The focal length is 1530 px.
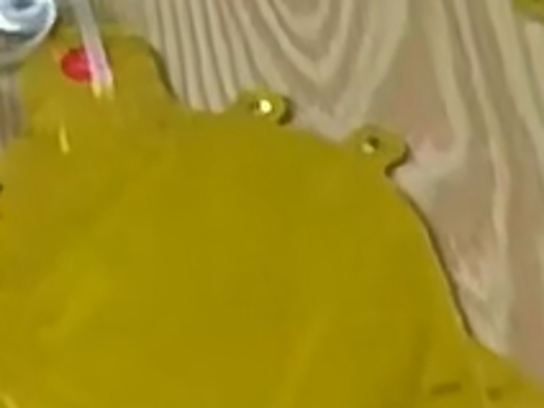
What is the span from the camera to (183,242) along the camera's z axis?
424 mm

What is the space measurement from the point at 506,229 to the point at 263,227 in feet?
0.221

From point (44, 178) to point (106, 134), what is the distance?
0.025 m

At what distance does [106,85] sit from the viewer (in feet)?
1.514

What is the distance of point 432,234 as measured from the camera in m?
0.431

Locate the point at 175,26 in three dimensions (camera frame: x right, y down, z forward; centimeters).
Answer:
(-3.0, -5.6, 48.1)

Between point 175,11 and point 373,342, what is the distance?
137mm

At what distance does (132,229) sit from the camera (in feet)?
1.400

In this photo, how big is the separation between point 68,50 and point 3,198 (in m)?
0.062

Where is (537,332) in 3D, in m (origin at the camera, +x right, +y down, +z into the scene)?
(0.068, 0.033, 0.410)

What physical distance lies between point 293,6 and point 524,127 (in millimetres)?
83

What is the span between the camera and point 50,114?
1.489ft

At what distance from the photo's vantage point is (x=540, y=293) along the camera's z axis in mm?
420

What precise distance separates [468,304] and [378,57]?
0.313 ft

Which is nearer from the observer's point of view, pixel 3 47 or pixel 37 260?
pixel 37 260

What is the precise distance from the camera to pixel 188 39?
0.478m

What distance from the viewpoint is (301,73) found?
0.471 m

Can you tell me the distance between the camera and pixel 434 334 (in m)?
0.408

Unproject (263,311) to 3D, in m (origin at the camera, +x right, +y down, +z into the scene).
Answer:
(-0.003, 0.029, 0.412)
